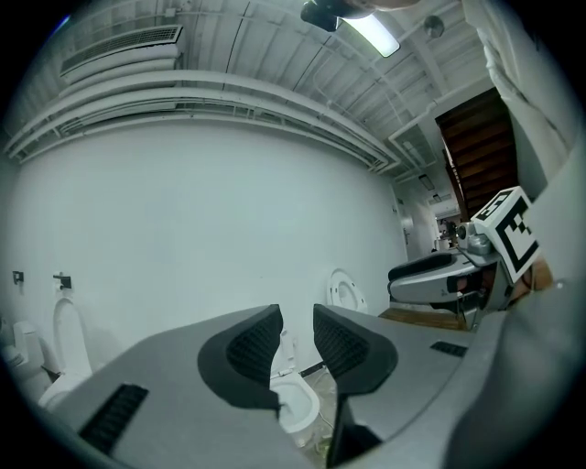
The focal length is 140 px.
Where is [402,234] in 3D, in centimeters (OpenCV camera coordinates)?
(210.8, -2.0, 234.2)

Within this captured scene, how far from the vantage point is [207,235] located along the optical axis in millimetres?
887

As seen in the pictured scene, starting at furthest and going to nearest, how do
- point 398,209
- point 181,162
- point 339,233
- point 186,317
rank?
1. point 398,209
2. point 339,233
3. point 181,162
4. point 186,317

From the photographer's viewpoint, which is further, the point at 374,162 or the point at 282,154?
the point at 374,162

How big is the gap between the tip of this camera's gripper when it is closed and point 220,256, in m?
0.96

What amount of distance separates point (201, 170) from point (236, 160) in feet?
1.04

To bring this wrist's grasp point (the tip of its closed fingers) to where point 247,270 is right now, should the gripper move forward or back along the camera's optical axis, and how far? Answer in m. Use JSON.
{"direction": "forward", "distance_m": 0.864}

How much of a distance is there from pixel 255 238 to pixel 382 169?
8.230 feet

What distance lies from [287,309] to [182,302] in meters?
0.77

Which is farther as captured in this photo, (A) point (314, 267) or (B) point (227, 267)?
(A) point (314, 267)

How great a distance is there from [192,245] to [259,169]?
2.810ft

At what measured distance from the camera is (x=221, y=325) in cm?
7.1

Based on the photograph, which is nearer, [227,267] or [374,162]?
[227,267]

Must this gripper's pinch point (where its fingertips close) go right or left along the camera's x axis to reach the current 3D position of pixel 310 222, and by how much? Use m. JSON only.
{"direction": "right", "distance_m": 0.141}

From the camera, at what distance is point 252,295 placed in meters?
0.95

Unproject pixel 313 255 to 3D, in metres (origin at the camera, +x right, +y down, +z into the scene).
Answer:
(0.168, 0.179, 1.270)

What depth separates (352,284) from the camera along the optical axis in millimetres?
1245

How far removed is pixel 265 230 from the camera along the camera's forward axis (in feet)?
3.61

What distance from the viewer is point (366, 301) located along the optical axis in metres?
1.50

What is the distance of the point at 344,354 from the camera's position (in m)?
0.07

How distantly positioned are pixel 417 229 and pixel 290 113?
3.83 metres

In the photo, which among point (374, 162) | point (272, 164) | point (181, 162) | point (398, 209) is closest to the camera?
point (181, 162)

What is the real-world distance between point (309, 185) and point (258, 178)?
0.55 metres

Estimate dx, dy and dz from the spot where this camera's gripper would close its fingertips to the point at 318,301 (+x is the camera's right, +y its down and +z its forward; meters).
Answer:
(0.199, 0.550, 1.078)

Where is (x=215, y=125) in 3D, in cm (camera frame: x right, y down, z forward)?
(-80.1, -111.5, 105.5)

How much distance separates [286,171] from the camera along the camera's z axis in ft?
4.34

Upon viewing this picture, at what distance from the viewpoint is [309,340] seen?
1.07 m
